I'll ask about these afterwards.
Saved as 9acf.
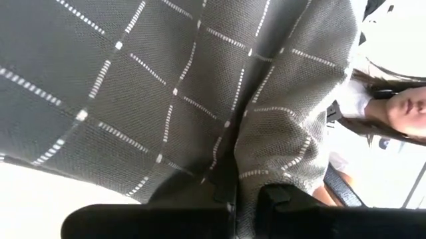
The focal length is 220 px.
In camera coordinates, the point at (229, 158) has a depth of 9.0 cm.
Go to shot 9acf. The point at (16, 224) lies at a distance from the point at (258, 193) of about 14.3 cm.
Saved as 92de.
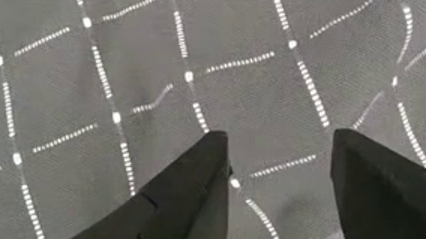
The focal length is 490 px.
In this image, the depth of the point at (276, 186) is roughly 16.8 cm.
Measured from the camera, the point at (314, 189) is 16.7 cm away.
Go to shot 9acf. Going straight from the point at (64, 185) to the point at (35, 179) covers 2.3 cm.
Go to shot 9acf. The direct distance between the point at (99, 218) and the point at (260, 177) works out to 5.1 cm.
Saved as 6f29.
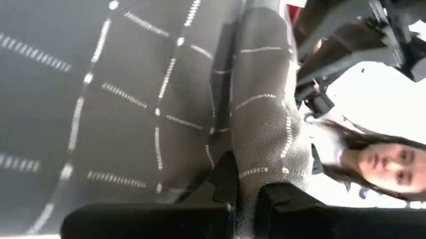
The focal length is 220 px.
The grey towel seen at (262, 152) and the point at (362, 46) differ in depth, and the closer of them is the grey towel seen at (262, 152).
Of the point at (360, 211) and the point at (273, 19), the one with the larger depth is the point at (273, 19).
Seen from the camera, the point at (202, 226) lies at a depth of 3.5 cm.
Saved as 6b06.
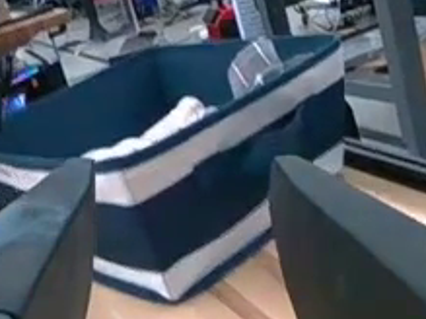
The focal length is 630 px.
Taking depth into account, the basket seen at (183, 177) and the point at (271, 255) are 11.4 cm apart.
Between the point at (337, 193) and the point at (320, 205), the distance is 0.7 cm.
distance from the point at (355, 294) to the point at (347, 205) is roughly 1.4 cm
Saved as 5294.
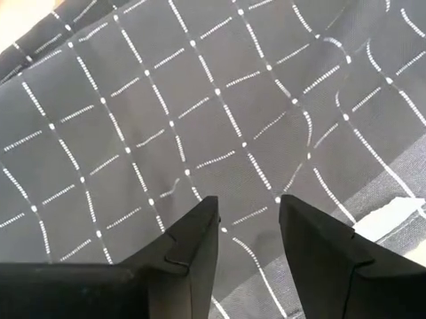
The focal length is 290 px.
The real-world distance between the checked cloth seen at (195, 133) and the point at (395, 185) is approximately 12.0 cm.
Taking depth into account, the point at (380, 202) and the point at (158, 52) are 16.7 cm apart.
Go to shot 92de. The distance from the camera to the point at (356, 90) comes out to 16.9 cm.
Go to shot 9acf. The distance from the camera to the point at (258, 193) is 7.1 cm.
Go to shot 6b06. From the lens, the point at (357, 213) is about 9.3 cm away.
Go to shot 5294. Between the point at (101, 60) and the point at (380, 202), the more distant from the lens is the point at (101, 60).
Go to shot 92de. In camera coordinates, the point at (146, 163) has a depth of 17.2 cm.
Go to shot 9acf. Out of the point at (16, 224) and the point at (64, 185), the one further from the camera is the point at (64, 185).
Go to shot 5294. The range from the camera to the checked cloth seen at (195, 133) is 18.0 cm.
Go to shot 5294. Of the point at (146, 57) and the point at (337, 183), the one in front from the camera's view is the point at (337, 183).
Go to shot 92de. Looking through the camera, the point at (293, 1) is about 17.4 cm away.
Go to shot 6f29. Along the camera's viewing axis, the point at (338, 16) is 16.2 cm out.
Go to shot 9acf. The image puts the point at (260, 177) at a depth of 7.2 cm.
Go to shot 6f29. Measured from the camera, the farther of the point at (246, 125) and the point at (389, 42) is the point at (389, 42).
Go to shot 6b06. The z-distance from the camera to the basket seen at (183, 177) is 46.6 cm.
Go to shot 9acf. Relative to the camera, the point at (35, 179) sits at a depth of 12.5 cm.
